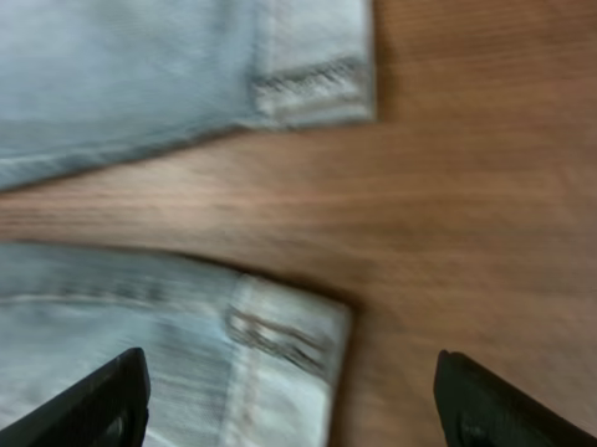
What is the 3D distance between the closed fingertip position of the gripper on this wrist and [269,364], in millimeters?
49

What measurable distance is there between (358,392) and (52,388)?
134 mm

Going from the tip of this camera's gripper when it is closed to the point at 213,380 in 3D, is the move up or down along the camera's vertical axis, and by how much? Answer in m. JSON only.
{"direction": "down", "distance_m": 0.024}

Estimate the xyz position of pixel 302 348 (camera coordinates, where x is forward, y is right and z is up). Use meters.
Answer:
(0.137, 0.001, -0.042)

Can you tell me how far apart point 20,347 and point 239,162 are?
5.13 inches

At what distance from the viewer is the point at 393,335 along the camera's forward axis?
0.436ft

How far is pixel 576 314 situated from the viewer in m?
0.116

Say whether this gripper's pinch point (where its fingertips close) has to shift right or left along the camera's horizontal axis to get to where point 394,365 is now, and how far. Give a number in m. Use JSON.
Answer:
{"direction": "right", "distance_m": 0.032}

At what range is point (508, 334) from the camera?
0.122m

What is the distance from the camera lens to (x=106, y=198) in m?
0.165

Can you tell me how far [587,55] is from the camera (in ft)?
0.364

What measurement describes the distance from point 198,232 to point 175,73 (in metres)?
0.061

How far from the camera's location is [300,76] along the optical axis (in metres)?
0.137

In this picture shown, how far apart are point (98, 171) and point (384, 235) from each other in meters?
0.118

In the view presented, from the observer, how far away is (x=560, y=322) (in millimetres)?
117

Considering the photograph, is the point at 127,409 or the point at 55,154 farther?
the point at 55,154

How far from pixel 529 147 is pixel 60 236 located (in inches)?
7.18

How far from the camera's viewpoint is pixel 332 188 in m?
0.136

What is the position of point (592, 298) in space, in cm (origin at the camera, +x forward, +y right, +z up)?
(11.4, 8.4, -2.2)

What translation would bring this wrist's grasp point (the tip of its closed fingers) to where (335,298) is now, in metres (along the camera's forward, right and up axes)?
(0.043, 0.012, 0.009)

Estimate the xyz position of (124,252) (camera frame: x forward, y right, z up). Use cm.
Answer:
(16.3, -7.0, -1.2)

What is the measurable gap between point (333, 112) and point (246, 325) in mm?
79

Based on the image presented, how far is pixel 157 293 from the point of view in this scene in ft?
0.502

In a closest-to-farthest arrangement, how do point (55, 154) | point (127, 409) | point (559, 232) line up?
point (127, 409) → point (559, 232) → point (55, 154)

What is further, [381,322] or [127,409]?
[381,322]

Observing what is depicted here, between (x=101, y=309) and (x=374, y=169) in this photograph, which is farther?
(x=101, y=309)

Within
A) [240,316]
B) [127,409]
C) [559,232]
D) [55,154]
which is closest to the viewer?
[127,409]
